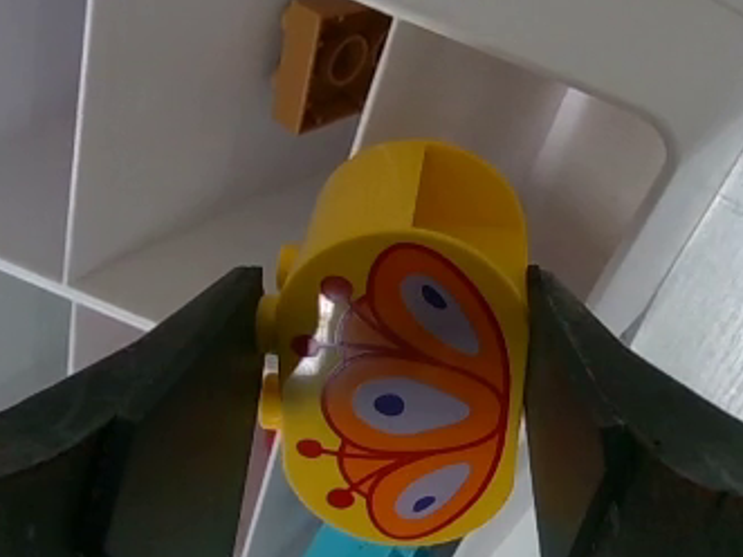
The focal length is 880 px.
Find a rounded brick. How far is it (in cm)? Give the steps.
Position in the image: (402, 376)
Edge pixels: (388, 143), (398, 547)
Apparent size = sqrt((398 - 388)^2 + (547 - 143)^2) = 404 px
Actual size: about 6.7 cm
Depth = focal length * actual size / apparent size = 880 * 6.7 / 404 = 14.6 cm
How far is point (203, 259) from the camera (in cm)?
21.8
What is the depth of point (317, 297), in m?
0.13
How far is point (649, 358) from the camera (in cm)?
24.8
